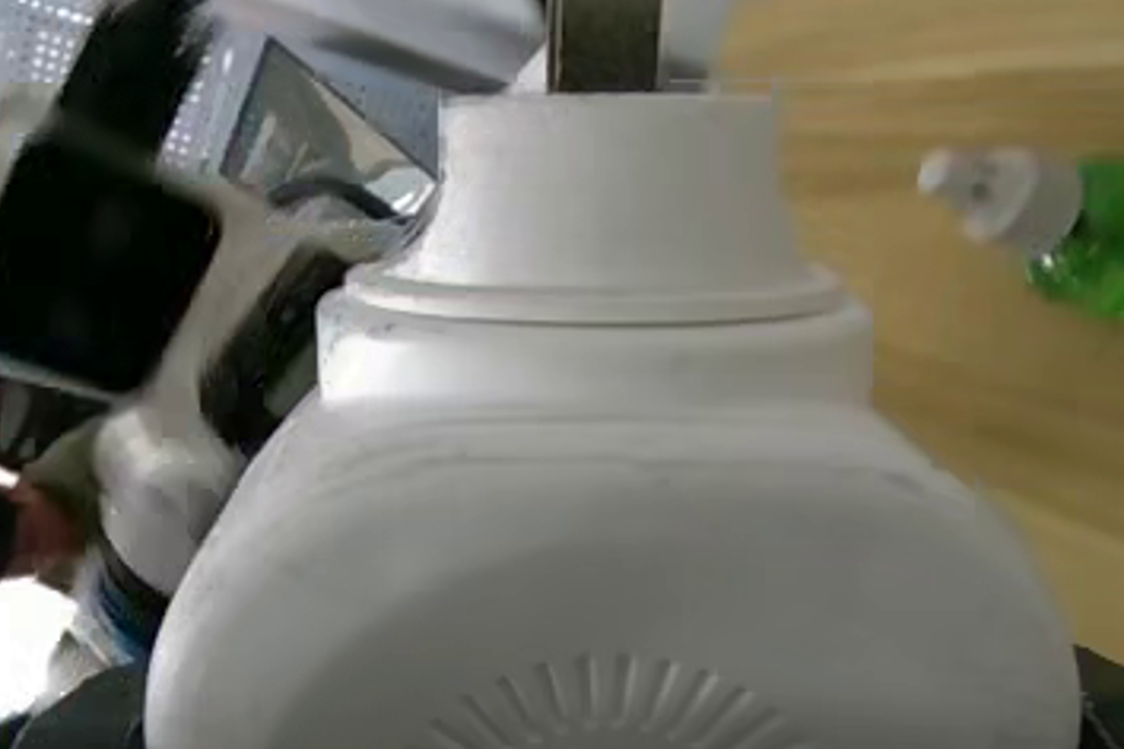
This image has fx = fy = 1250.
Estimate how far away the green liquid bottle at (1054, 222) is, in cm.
34.7
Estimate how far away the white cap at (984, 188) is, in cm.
34.7
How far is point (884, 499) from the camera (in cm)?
6.8
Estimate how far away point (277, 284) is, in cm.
22.5
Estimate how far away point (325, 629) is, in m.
0.069
